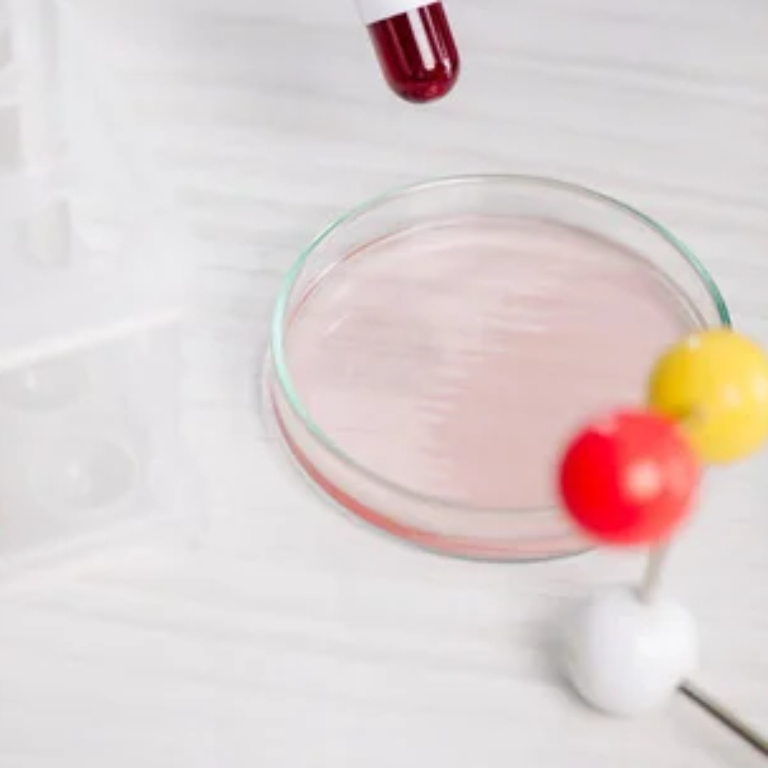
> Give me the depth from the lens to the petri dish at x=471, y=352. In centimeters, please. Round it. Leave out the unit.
59
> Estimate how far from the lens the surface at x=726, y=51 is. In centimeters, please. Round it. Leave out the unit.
65
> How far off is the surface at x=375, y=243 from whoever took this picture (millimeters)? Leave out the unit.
608
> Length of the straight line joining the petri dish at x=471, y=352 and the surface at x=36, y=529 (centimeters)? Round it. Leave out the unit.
9
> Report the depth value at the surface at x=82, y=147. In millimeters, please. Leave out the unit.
562
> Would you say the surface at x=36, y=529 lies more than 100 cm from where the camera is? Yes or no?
no
